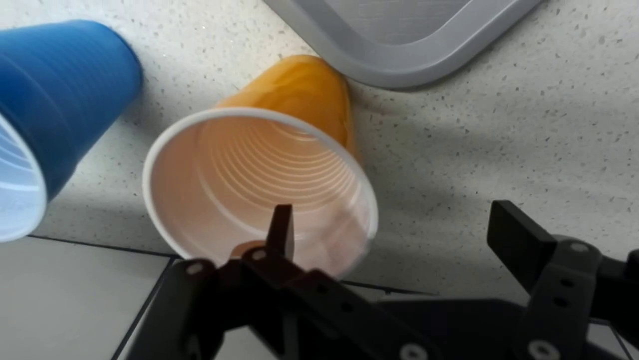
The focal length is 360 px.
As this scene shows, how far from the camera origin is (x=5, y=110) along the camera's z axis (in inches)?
5.30

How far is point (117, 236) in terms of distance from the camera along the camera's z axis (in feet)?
1.11

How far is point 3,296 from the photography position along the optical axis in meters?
0.30

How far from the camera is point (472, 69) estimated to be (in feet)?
0.71

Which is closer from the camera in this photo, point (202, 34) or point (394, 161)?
point (202, 34)

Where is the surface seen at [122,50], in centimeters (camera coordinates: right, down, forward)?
(-12.3, -7.7, 22.5)

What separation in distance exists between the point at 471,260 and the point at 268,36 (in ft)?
0.78

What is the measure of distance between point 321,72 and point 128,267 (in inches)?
10.23

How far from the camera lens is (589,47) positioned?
0.670 feet

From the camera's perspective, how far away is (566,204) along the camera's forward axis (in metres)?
0.26

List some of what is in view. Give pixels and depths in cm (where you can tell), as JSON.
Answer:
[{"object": "grey tray", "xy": [399, 62], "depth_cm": 21.0}, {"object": "orange cup", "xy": [307, 84]}]

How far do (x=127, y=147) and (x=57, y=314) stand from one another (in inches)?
5.73

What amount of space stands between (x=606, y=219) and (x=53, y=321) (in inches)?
16.81

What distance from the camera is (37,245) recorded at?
0.34 m

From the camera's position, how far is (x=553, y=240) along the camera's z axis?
12.0 centimetres

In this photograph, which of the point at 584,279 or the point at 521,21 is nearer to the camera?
the point at 584,279

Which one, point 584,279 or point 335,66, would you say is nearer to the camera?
point 584,279

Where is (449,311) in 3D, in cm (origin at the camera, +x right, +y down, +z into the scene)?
(3.1, 3.3, 8.8)
